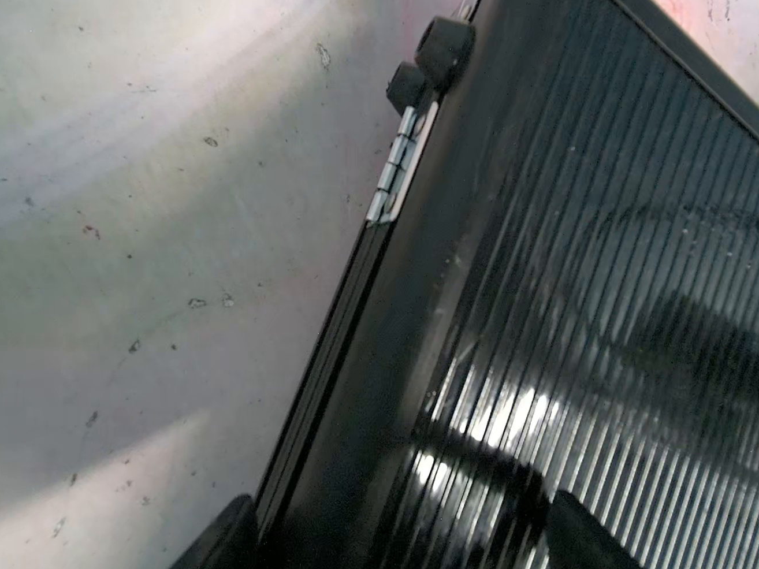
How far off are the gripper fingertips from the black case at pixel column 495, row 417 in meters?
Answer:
Straight-line range from the fingertips to the black case at pixel column 495, row 417: 0.028m.
